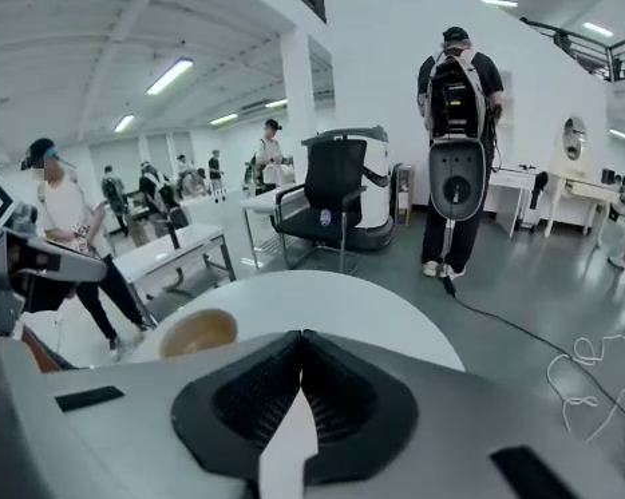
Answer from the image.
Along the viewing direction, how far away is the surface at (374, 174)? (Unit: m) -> 1.520 m
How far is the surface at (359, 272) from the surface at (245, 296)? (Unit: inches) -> 51.7 in
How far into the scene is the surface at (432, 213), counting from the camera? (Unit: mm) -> 1253 mm
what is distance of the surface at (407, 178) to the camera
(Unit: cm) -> 201.0 cm
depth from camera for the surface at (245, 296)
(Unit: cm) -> 39.7 cm
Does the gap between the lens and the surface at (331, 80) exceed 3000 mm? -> yes
